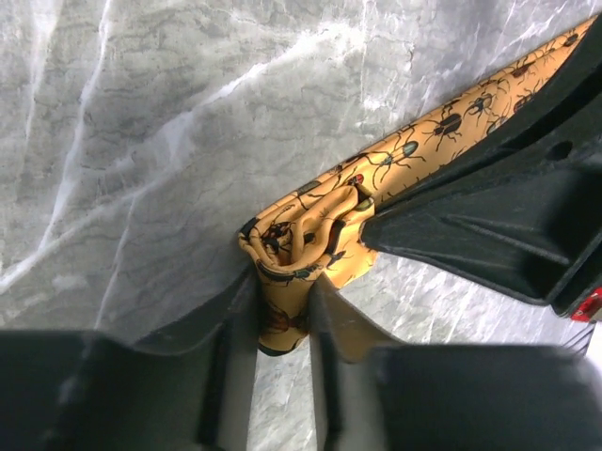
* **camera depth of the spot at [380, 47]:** 16.3 cm
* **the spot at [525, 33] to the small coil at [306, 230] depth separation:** 8.7 cm
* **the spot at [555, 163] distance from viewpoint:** 12.0 cm
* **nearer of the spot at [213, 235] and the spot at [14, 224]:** the spot at [14, 224]
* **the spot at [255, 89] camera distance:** 13.2 cm
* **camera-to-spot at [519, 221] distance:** 14.0 cm
